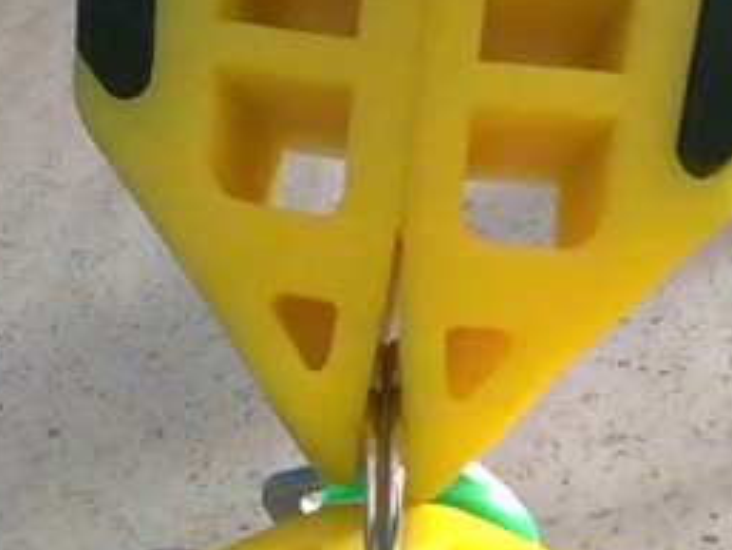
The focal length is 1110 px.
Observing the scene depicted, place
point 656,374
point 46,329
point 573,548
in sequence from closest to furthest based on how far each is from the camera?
point 573,548 → point 656,374 → point 46,329

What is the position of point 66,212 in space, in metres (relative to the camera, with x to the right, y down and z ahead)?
(-0.126, -0.027, 0.468)

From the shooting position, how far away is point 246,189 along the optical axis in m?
0.091

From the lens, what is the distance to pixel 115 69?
82 mm

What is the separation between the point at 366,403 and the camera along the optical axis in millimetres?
88

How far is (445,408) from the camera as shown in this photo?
8.7cm

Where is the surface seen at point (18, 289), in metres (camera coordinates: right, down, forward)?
(-0.137, 0.005, 0.438)

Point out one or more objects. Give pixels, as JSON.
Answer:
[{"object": "green tag", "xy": [488, 497]}, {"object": "keyring", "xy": [383, 465]}]

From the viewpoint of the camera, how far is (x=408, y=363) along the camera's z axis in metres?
0.086

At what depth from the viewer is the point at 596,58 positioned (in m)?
0.089

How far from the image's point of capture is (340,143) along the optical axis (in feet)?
0.304

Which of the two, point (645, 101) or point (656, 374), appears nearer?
point (645, 101)

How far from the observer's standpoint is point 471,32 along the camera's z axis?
0.078m

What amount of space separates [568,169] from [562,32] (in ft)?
0.037

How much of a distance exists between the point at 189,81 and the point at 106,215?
1.284 ft

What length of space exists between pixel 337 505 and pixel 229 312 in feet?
0.061

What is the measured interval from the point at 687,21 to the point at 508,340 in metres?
0.027
